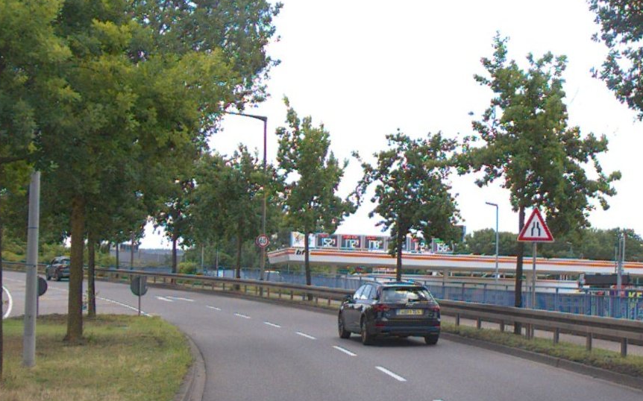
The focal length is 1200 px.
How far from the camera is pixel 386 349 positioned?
2565cm

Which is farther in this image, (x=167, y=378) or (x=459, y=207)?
(x=459, y=207)

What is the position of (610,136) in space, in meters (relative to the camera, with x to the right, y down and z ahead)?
(6.85, -1.44, 28.40)

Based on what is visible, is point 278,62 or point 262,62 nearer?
point 262,62

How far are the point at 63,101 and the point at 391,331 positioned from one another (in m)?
13.3

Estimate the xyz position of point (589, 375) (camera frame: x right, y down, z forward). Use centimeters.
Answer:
(423, 262, 1871)

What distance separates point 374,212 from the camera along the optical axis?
41047mm

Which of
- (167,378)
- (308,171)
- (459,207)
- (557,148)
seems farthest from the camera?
(308,171)

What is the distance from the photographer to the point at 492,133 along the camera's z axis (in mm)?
28442

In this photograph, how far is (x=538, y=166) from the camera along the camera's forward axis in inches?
1155

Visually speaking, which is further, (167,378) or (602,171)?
(602,171)

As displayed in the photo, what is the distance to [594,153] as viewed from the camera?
1118 inches

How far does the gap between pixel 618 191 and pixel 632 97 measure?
10694 mm

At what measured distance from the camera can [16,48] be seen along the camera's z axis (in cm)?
1400

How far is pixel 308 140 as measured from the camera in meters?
51.3

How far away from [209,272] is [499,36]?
52120 millimetres

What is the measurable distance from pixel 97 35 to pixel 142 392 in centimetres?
415

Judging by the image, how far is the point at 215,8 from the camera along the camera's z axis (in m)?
26.4

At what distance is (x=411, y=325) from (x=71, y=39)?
13.9m

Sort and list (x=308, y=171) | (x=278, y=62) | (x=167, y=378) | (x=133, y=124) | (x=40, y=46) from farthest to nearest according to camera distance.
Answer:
1. (x=308, y=171)
2. (x=278, y=62)
3. (x=167, y=378)
4. (x=133, y=124)
5. (x=40, y=46)

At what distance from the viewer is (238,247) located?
211ft

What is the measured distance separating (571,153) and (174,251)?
50.3m

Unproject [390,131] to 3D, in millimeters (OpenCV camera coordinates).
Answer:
(2298, -2177, 40240)
